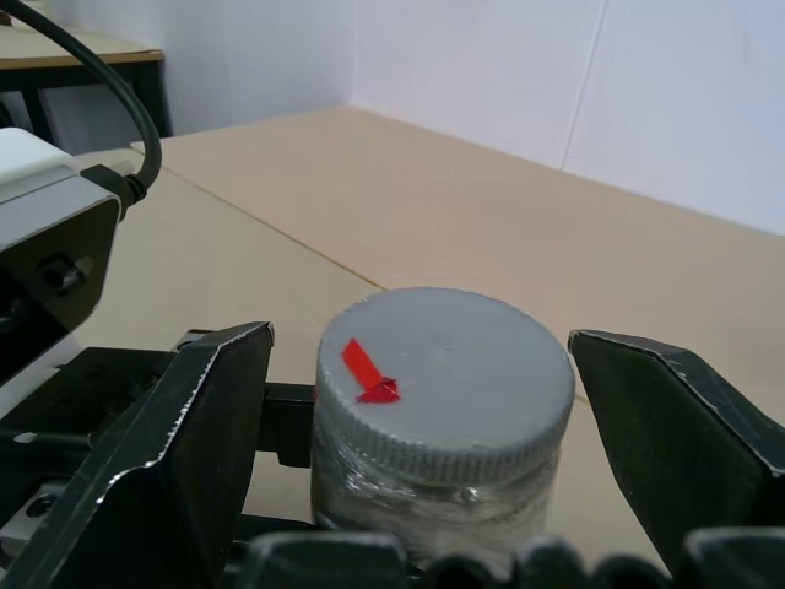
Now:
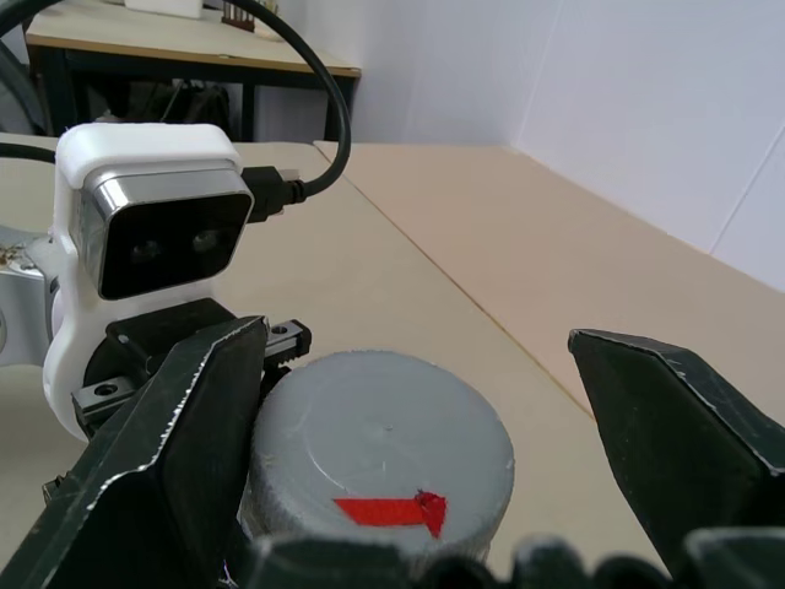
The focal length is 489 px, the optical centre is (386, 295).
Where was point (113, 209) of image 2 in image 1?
out of view
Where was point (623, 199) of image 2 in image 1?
[470, 133]
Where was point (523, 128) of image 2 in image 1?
[355, 82]
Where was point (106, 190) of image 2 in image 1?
out of view
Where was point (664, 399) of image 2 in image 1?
on the gripper
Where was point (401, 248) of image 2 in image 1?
[270, 241]
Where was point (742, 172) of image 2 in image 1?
[569, 85]
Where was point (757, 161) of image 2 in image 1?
[578, 72]
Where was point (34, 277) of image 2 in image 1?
out of view
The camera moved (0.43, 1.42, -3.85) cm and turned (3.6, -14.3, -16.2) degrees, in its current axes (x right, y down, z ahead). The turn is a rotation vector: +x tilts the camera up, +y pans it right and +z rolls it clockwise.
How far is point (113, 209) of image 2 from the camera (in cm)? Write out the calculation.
Match in image 1: out of view, so can't triangulate
Estimated depth ~ 11.5 cm
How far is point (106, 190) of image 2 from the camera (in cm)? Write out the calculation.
Match in image 1: out of view, so can't triangulate
Estimated depth ~ 11.7 cm
